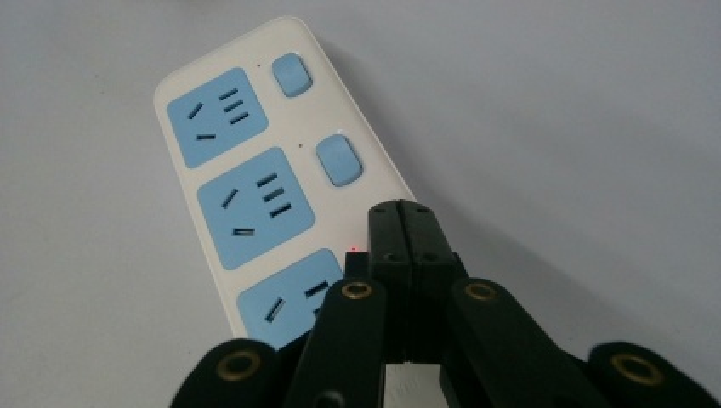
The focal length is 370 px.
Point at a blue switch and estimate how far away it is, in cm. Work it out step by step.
Location: (293, 80)
Edges: (278, 82), (303, 68)
Size in pixels = √((303 − 278)² + (82 − 68)²) = 29 px
Real size ≈ 1.1 cm
Distance = focal length × real size ÷ size in pixels = 370 × 1.1 ÷ 29 = 14.0 cm
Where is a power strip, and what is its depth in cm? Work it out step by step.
Location: (286, 170)
Edges: (196, 226), (372, 132)
Size in pixels = √((372 − 196)² + (226 − 132)²) = 200 px
Real size ≈ 6.8 cm
Distance = focal length × real size ÷ size in pixels = 370 × 6.8 ÷ 200 = 12.6 cm
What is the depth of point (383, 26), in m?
0.177
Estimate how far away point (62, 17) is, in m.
0.218
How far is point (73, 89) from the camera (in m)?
0.197
